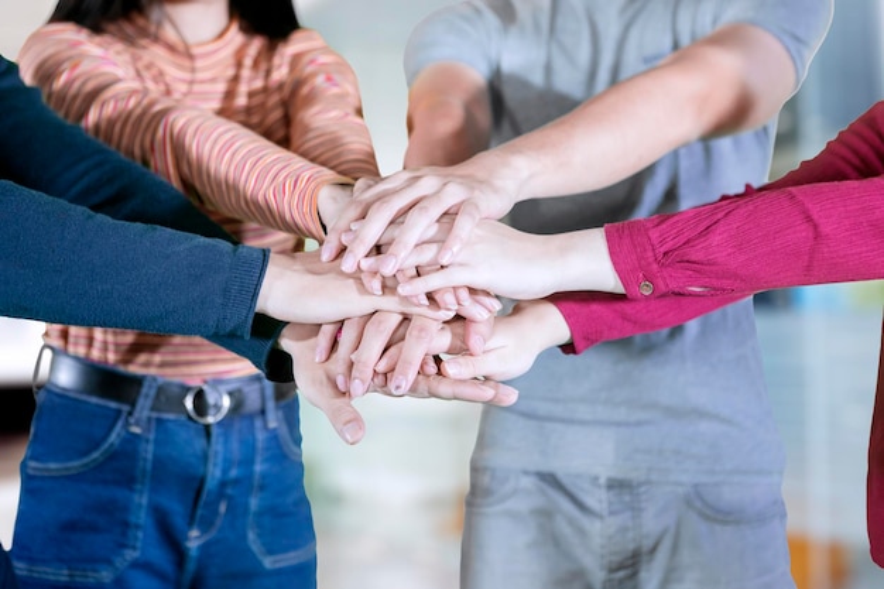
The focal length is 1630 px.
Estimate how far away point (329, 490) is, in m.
2.276
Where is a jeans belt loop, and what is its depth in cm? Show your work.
Pixel: (143, 404)
Opposite edges: (133, 432), (153, 377)
Apparent size = √((153 - 133)² + (432 - 377)²) = 59 px
Physical size ≈ 6.5 cm
Depth = focal length · physical size / apparent size = 1630 · 6.5 / 59 = 179.6 cm
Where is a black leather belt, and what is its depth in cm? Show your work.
Pixel: (168, 390)
Opposite edges: (50, 376), (293, 396)
Apparent size = √((293 - 50)² + (396 - 376)²) = 244 px
Physical size ≈ 27.4 cm
Depth = focal length · physical size / apparent size = 1630 · 27.4 / 244 = 183.0 cm
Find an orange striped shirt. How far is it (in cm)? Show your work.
Pixel: (208, 146)
Opposite edges: (199, 44), (230, 375)
Apparent size = √((230 - 199)² + (375 - 44)²) = 332 px
Physical size ≈ 39.8 cm
Depth = focal length · physical size / apparent size = 1630 · 39.8 / 332 = 195.4 cm
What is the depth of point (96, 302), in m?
1.604
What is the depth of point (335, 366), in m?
1.778
